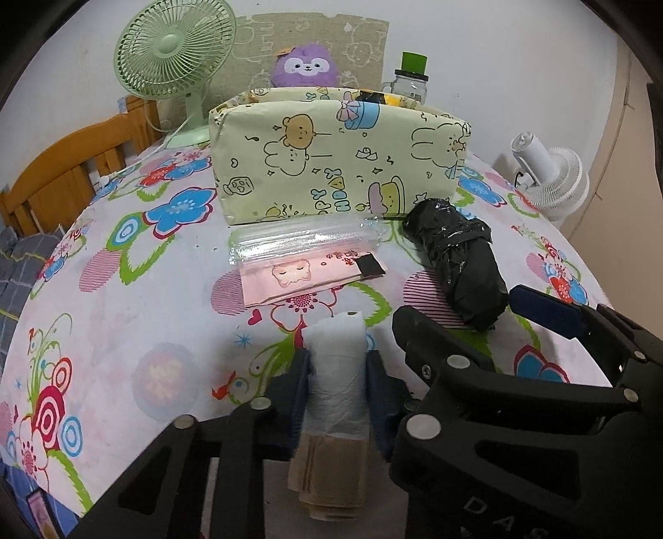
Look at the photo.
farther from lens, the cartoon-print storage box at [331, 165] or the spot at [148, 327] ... the cartoon-print storage box at [331, 165]
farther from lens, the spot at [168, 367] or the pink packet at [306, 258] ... the pink packet at [306, 258]
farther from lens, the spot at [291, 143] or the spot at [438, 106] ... the spot at [438, 106]
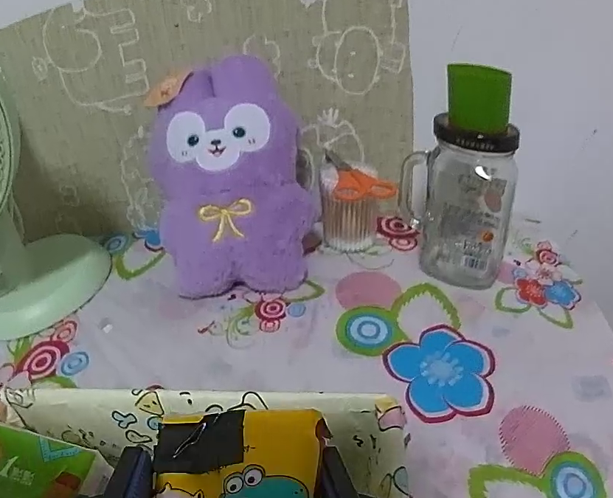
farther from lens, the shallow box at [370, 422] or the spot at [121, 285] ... the spot at [121, 285]
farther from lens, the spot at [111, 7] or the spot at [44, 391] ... the spot at [111, 7]
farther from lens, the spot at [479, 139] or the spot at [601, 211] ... the spot at [601, 211]
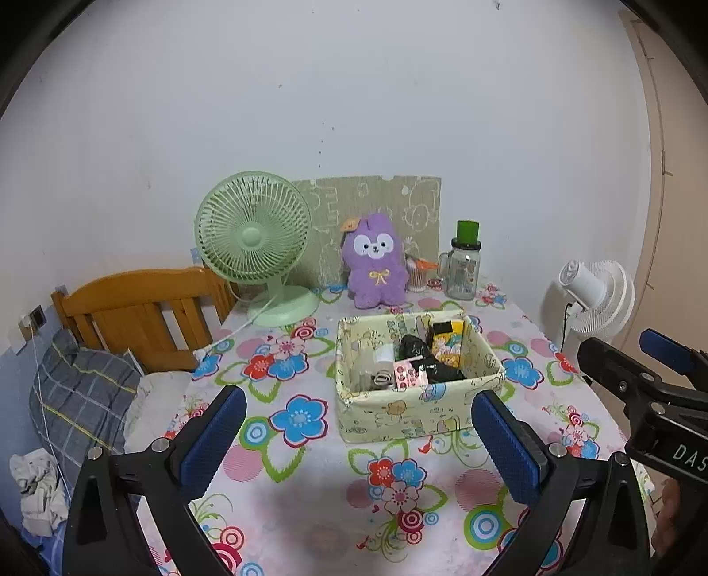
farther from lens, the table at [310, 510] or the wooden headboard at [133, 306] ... the wooden headboard
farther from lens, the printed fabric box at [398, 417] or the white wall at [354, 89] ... the white wall
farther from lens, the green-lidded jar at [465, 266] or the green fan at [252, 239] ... the green-lidded jar
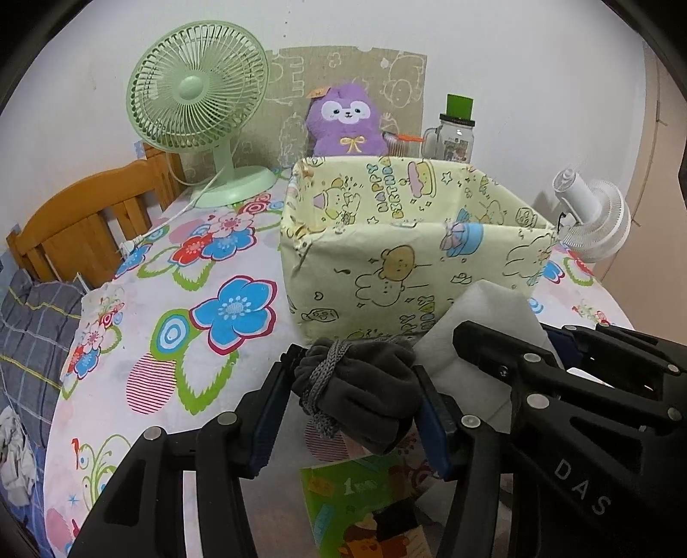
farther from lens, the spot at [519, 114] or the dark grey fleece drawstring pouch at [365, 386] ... the spot at [519, 114]
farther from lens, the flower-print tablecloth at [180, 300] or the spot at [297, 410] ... the flower-print tablecloth at [180, 300]
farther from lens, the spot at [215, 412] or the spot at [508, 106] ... the spot at [508, 106]
